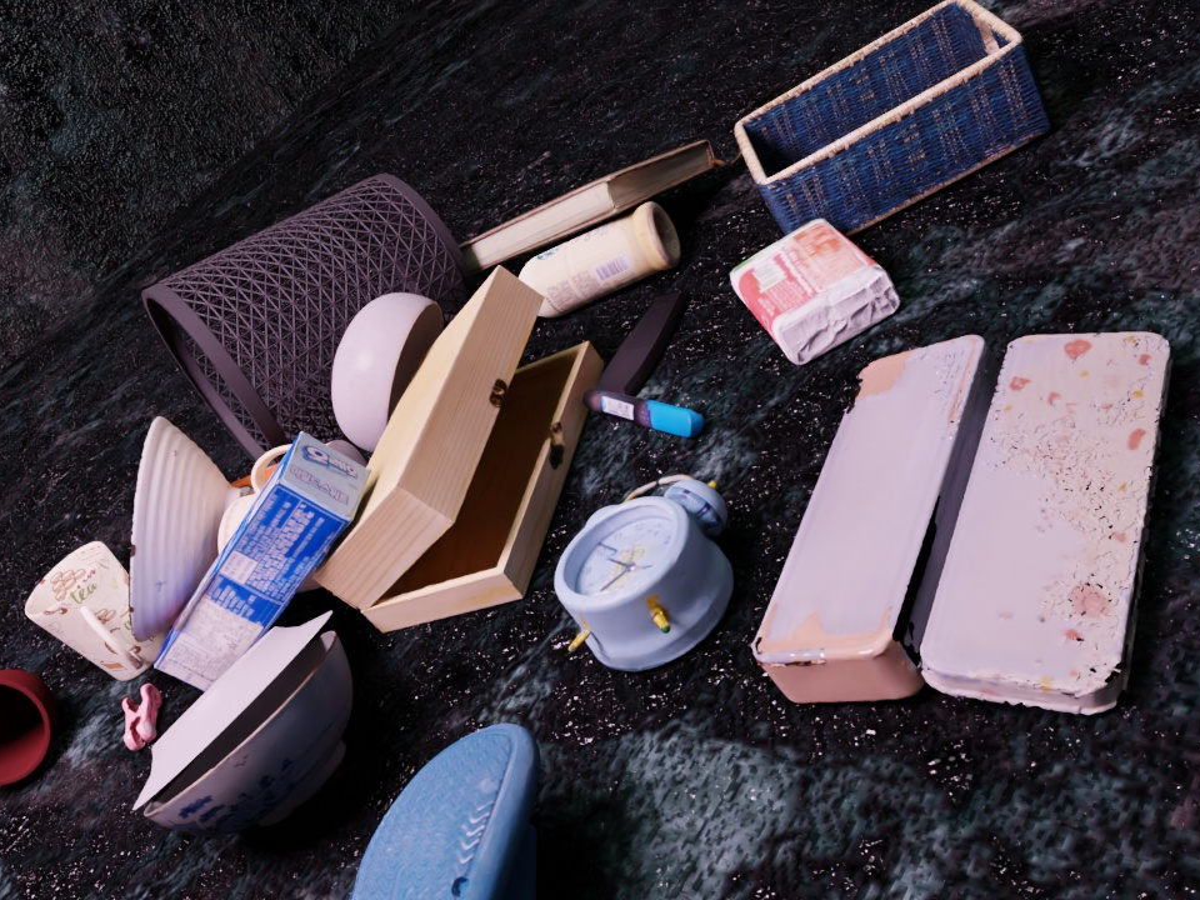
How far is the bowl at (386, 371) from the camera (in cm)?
95.0
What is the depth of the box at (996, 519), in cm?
53.0
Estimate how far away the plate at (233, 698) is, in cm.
74.1
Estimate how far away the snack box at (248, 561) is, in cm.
78.9
